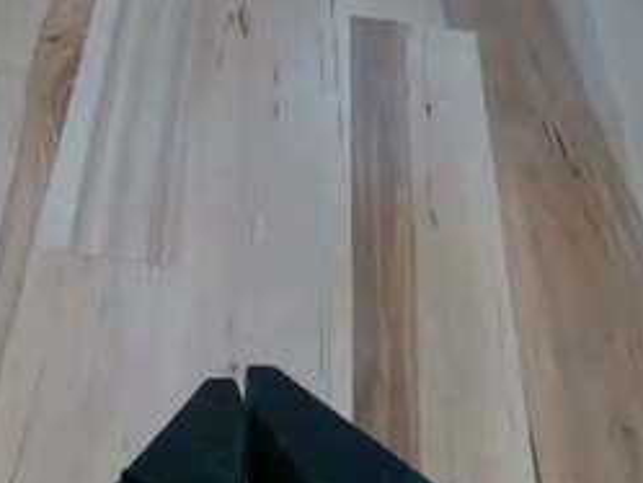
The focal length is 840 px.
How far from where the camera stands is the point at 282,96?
0.897ft

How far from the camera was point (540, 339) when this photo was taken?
0.784 feet

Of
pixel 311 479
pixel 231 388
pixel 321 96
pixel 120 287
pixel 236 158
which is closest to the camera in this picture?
pixel 311 479

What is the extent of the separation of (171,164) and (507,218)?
10.1 cm

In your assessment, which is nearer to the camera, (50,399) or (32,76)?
(50,399)

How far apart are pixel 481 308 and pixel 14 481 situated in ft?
0.433

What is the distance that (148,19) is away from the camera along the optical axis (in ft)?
0.926

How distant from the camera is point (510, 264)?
25.2 cm

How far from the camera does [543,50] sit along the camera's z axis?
311mm

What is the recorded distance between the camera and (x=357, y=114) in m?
0.274

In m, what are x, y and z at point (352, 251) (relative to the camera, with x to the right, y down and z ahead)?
(0.007, 0.003, 0.243)

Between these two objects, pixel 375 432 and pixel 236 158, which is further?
pixel 236 158

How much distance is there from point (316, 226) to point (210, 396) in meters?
0.152

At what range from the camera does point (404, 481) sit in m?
0.075

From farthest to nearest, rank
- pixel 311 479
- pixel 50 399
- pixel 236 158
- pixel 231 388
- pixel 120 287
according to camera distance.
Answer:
pixel 236 158 → pixel 120 287 → pixel 50 399 → pixel 231 388 → pixel 311 479

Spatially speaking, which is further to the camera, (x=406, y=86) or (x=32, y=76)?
(x=406, y=86)

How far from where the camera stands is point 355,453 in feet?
0.265

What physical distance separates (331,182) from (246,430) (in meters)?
0.174

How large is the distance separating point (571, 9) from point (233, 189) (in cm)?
15.7

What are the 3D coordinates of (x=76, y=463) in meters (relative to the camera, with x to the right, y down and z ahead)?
(-0.058, 0.052, 0.189)

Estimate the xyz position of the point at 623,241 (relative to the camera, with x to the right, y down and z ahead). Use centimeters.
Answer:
(8.6, 0.0, 26.6)

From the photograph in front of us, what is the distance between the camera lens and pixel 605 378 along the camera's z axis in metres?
0.236

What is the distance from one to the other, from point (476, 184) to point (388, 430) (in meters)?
0.089
